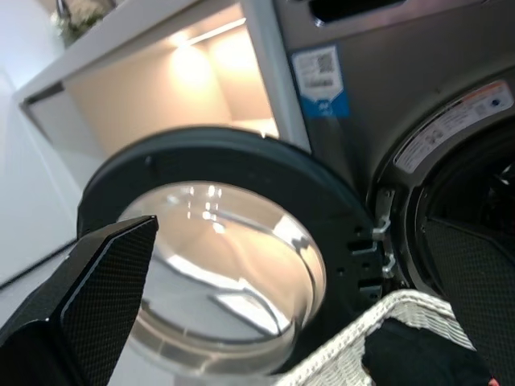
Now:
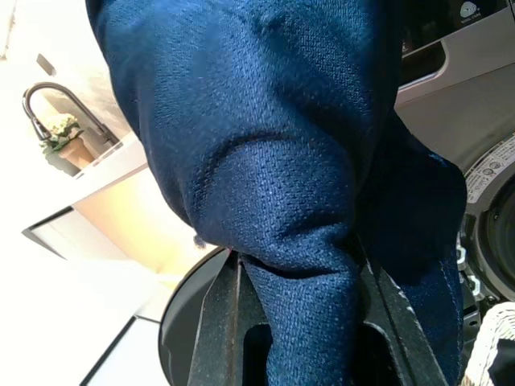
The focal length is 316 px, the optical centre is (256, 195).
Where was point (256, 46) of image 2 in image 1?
out of view
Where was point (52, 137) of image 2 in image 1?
[73, 20]
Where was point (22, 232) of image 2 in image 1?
[20, 106]
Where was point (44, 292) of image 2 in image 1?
[23, 168]
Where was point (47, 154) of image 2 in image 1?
[65, 39]
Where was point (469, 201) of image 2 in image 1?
[407, 170]
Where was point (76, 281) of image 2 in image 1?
[57, 170]
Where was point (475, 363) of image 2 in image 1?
[357, 328]
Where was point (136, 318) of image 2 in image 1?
hidden
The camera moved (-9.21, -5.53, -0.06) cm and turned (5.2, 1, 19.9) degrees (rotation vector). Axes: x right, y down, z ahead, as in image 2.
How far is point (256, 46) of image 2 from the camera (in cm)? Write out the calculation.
Same point in image 1: out of view, so can't triangulate
Depth ≈ 7.6 cm
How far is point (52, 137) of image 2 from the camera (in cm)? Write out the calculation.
Same point in image 1: (73, 20)
Lens distortion: small
Without the rotation = (73, 20) rotated by (-5.2, -1, -19.9) degrees = (29, 124)
Shift in x = 29 − 52 = -23 px
Pixels from centre = 29 − 256 = -227 px
Depth = (focal length × move right − pixels from centre × move ahead) ÷ shift = (316 × (-9.21) − (-227) × (-0.06)) ÷ (-23) = (-2910.36 − 13.62) ÷ (-23) = -2923.98 ÷ (-23) = 127.1 cm
